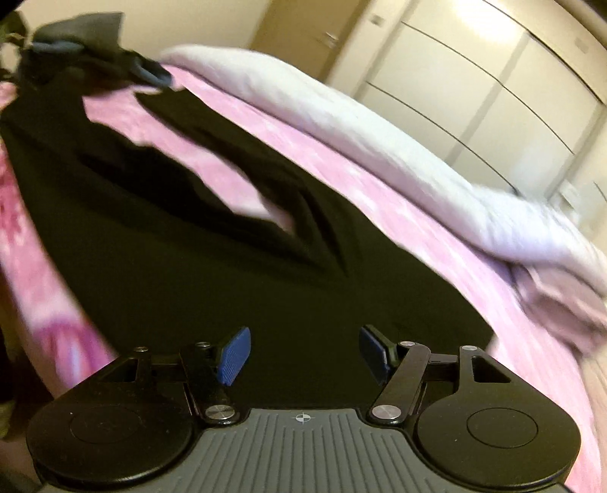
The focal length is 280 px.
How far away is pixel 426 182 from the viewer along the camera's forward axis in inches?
29.42

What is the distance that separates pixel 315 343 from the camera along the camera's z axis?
0.27m

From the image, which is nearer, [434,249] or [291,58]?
[434,249]

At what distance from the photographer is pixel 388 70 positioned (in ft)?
5.68

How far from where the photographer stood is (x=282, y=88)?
79.7 cm

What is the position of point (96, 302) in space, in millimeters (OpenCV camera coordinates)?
(-180, 35, 204)

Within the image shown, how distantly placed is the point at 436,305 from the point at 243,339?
0.40 m

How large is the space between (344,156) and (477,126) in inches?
64.44

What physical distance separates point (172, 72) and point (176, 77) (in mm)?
81

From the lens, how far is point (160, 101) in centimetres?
57.7

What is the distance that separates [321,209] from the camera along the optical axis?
1.454 feet

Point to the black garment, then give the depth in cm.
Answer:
(171, 247), 28.1 cm

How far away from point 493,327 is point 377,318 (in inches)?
14.70

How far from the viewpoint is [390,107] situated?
1.88 m

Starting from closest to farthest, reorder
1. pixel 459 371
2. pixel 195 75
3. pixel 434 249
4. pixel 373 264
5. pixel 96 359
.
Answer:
pixel 459 371 → pixel 96 359 → pixel 373 264 → pixel 434 249 → pixel 195 75

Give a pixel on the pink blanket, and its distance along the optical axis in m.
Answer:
(398, 212), 0.680 m

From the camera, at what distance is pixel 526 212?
77.6 cm

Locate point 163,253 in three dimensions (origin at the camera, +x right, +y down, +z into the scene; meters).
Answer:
(-0.141, -0.010, 0.271)

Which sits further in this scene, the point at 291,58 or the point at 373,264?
the point at 291,58
